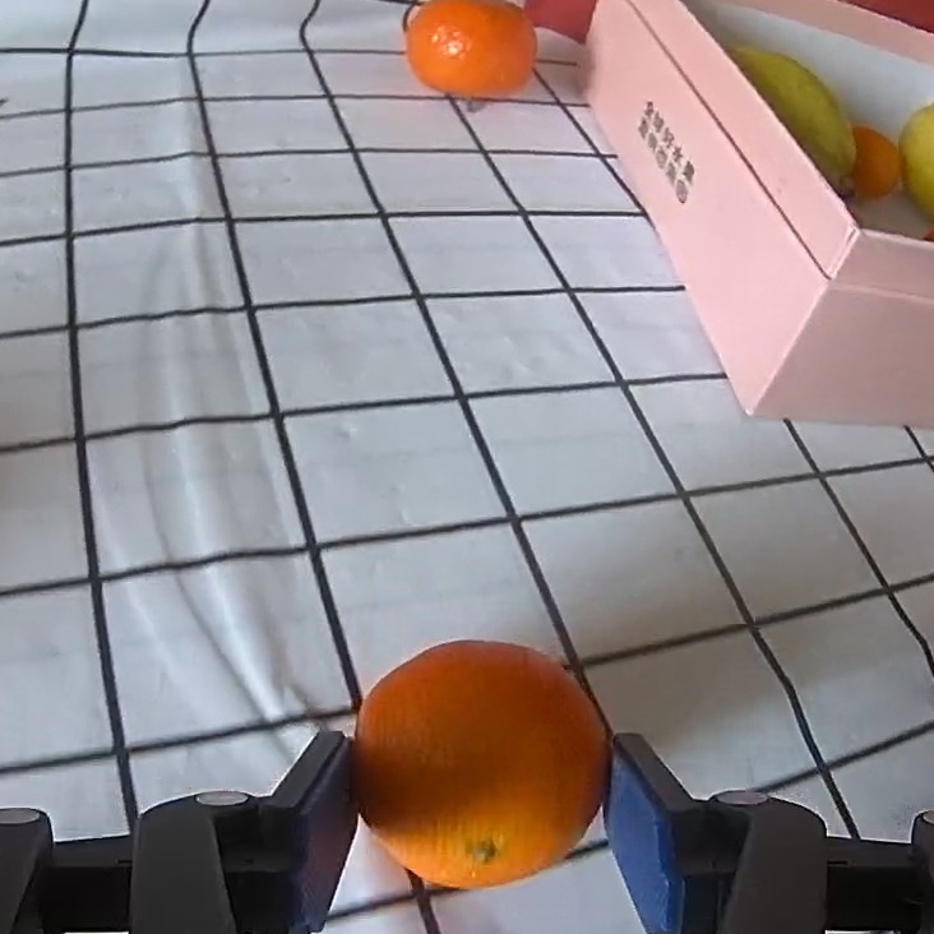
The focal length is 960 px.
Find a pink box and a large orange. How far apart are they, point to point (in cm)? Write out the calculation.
Pink box: at (827, 315), depth ≈ 23.3 cm
Large orange: at (480, 741), depth ≈ 13.0 cm
Difference across the image ≈ 12.5 cm
Depth difference = 23.3 - 13.0 = 10.3 cm
Distance = √(difference across the image² + depth difference²) = √(12.5² + 10.3²) = 16.2 cm
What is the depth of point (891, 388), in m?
0.263
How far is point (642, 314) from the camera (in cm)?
28.3
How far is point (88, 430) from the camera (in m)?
0.211
